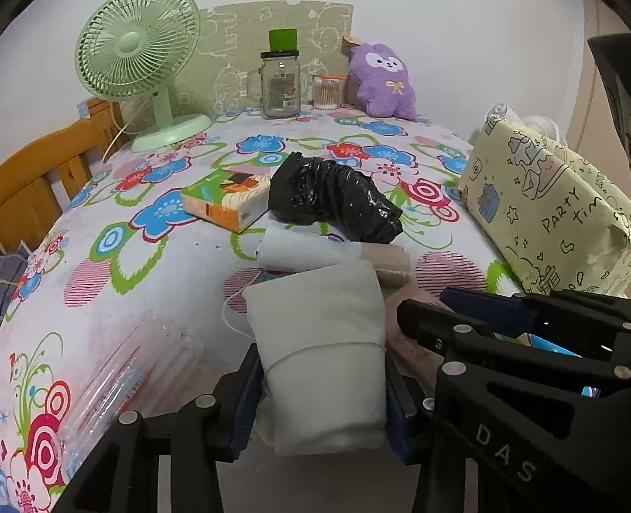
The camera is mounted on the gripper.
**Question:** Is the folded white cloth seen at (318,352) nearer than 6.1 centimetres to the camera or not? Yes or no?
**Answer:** no

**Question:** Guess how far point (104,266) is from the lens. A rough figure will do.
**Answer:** approx. 18 centimetres

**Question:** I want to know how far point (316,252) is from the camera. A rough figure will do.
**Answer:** approx. 16 centimetres

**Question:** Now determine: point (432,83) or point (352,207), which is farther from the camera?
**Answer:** point (432,83)

